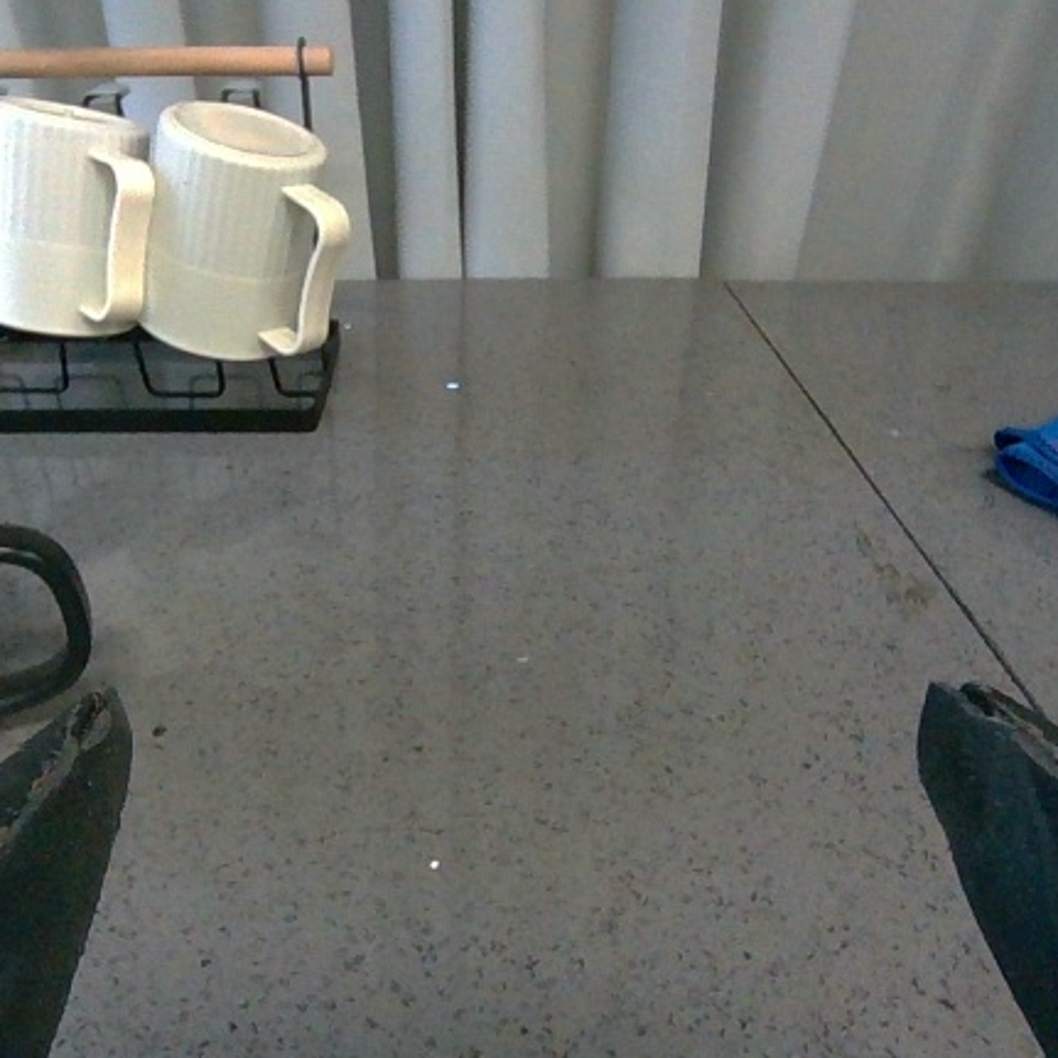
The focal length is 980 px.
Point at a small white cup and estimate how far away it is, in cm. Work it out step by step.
Location: (62, 177)
Edges: (53, 335), (67, 107)
Size in pixels = √((67 − 53)² + (335 − 107)²) = 228 px
Actual size ≈ 10.1 cm
Distance from the camera = focal length × actual size ÷ size in pixels = 980 × 10.1 ÷ 228 = 43.4 cm
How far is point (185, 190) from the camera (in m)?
0.418
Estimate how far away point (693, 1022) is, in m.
0.234
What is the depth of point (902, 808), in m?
0.289
